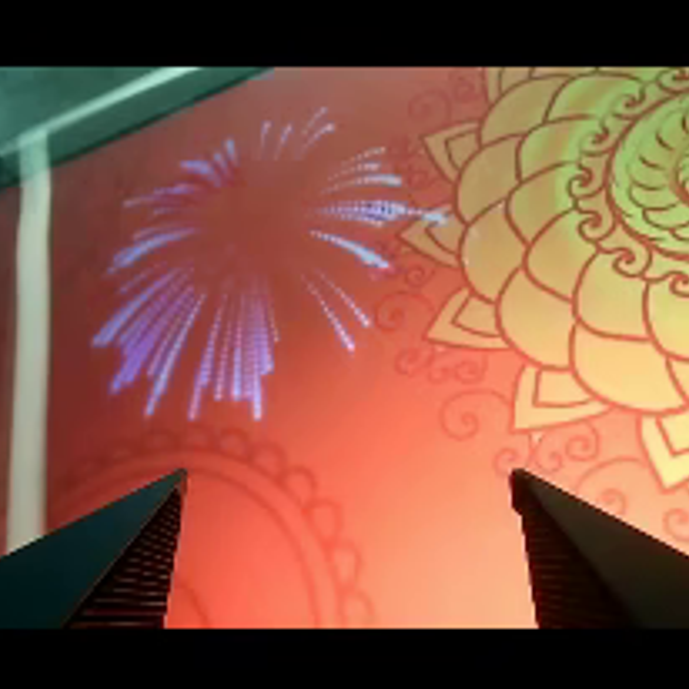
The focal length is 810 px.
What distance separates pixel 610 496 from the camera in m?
0.512

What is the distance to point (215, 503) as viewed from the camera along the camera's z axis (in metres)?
0.606

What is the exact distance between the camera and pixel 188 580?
1.926ft

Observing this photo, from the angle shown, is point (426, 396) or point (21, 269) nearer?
point (426, 396)

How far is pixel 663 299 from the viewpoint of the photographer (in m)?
0.549

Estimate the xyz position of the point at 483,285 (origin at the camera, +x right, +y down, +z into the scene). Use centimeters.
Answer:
(10.4, -4.4, 60.6)

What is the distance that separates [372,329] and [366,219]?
10.7cm

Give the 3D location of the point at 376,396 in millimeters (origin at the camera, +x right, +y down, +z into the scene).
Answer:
(24, 38, 596)

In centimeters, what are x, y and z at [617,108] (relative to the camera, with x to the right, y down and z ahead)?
(21.3, -18.4, 63.5)

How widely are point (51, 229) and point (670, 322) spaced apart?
60.0 cm

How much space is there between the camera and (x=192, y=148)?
79.8 centimetres

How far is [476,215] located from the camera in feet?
2.093

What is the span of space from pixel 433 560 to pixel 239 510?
155mm

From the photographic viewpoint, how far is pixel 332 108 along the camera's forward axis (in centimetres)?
74.7

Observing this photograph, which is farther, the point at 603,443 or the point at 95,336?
the point at 95,336

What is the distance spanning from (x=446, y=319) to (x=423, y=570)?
18.7cm

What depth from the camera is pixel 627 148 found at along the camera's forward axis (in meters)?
0.614

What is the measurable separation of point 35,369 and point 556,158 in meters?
0.492

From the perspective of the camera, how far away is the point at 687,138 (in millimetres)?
596

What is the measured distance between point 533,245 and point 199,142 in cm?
36.6

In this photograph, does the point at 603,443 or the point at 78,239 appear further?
the point at 78,239
